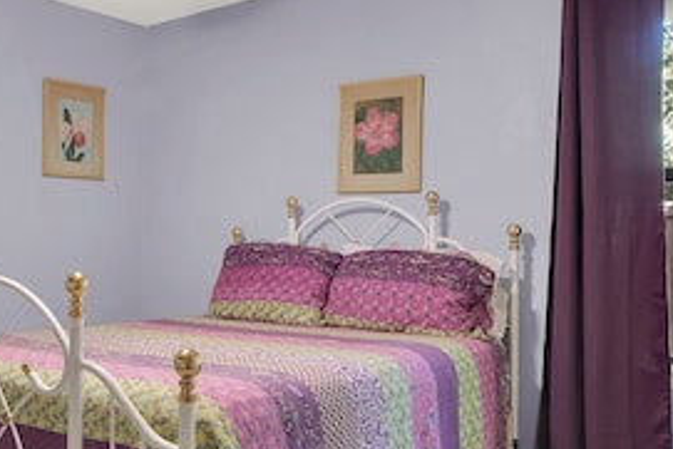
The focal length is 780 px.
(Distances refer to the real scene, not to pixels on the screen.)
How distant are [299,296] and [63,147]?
5.54 ft

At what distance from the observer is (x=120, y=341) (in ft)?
8.97

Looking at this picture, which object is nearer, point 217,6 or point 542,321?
point 542,321

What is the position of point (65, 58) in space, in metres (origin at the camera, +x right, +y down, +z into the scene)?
(-1.52, -0.94, 4.22)

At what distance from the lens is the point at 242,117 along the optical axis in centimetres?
432

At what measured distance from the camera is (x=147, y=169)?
471cm

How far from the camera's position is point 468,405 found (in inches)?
114

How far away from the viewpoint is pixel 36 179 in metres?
4.04

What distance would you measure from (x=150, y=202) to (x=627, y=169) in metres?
2.68

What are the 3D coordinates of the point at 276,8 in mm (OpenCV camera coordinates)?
(-338, -1158, 4221)

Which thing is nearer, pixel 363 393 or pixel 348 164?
pixel 363 393

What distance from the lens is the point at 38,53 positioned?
4062mm

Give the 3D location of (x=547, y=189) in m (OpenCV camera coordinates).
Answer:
(0.84, -0.14, 3.43)

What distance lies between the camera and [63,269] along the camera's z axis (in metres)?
4.19

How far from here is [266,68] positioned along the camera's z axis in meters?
4.25

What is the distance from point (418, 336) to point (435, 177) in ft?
2.90

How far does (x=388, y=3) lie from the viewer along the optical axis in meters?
3.86

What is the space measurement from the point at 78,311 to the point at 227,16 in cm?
296

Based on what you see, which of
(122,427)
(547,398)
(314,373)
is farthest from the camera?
(547,398)

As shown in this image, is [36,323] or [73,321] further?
[36,323]

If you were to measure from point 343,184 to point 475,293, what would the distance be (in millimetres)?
988

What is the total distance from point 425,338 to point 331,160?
49.9 inches

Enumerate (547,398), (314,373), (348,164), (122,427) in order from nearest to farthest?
1. (122,427)
2. (314,373)
3. (547,398)
4. (348,164)
